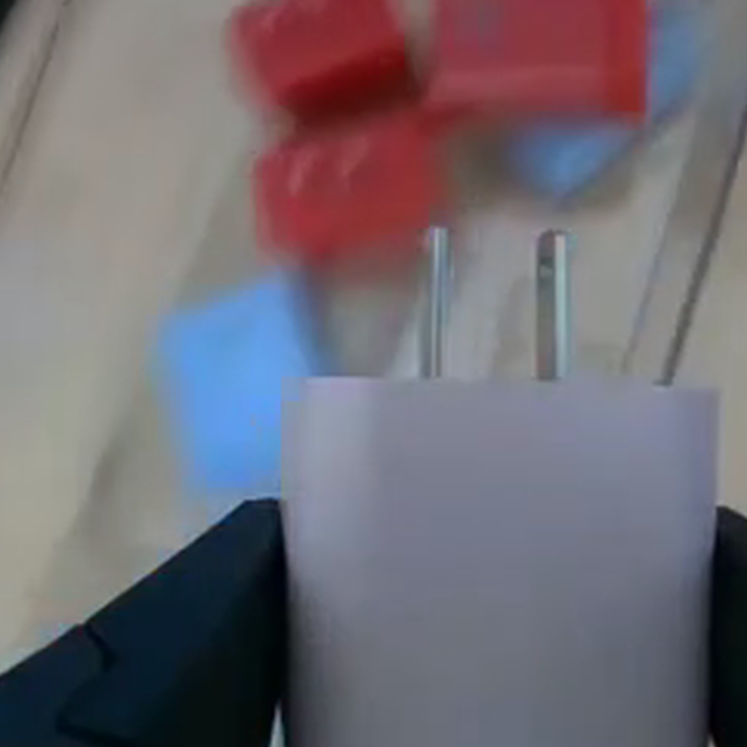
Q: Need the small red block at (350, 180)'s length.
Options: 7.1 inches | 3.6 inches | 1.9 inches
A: 1.9 inches
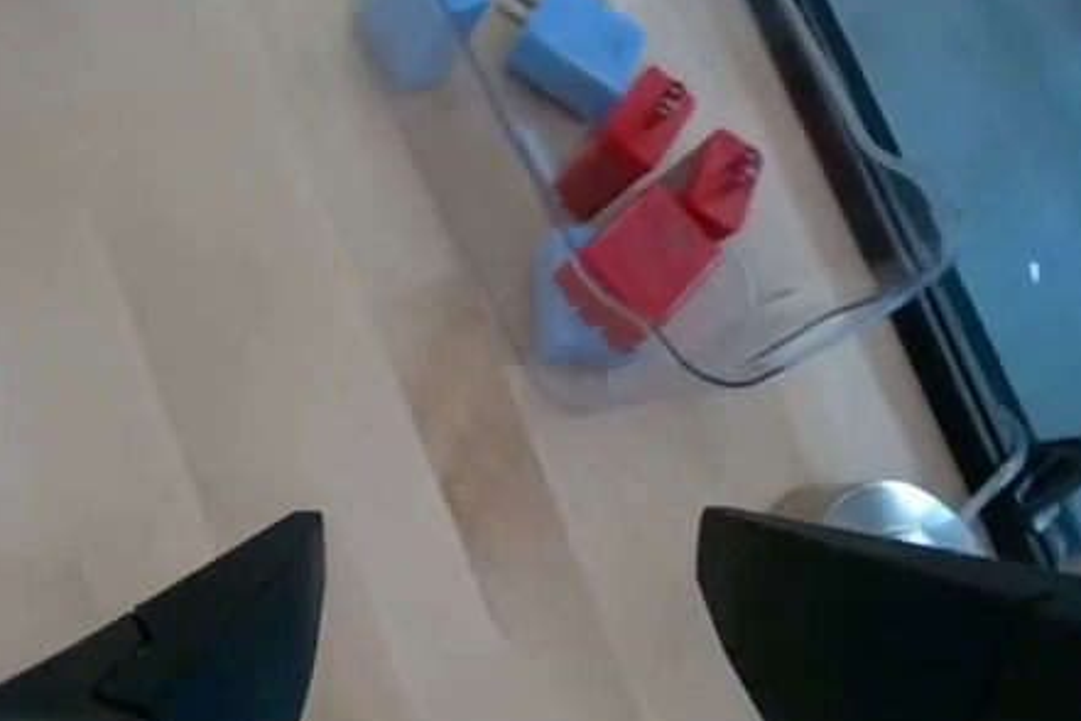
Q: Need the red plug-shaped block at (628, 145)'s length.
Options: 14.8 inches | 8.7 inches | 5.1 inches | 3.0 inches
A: 3.0 inches
